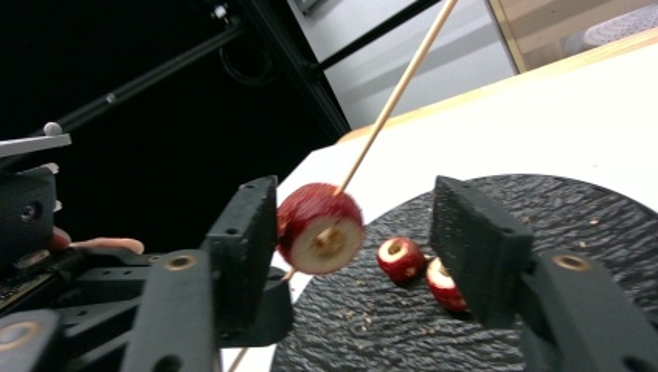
At what distance from the camera does the spot at (230, 318) appear? Give it in meters. No need to be exact.
around 0.07 m
The spot at (245, 76) or the spot at (601, 96), which one's closer?
the spot at (601, 96)
Which is the far one, the spot at (205, 107) or the spot at (630, 51)?
the spot at (205, 107)
From where the camera stands, is the spot at (258, 349) or the spot at (516, 276) closer?
the spot at (516, 276)
I'm wondering how far the spot at (601, 96) is from the spot at (245, 76). Give it in meters. No need to be exact.
around 1.49 m
Q: distance between the spot at (205, 107) and the spot at (258, 349)? Give it in meters. No need to be exact.
around 1.33 m
